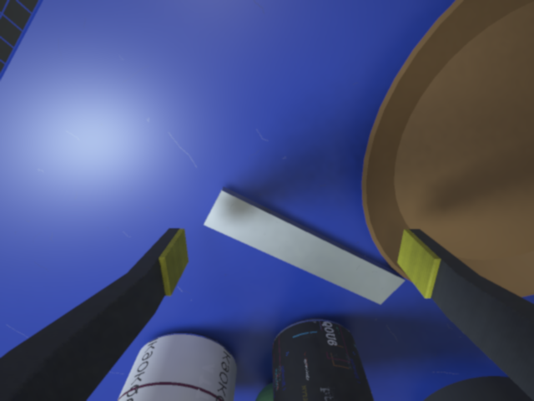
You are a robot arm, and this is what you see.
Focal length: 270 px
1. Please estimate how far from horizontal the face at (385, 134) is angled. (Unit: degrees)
34
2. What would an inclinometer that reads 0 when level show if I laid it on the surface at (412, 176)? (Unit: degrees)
0
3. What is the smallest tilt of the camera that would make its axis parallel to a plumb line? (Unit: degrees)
26
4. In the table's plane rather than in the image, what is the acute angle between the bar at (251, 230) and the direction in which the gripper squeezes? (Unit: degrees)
30
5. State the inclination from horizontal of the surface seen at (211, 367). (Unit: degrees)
90
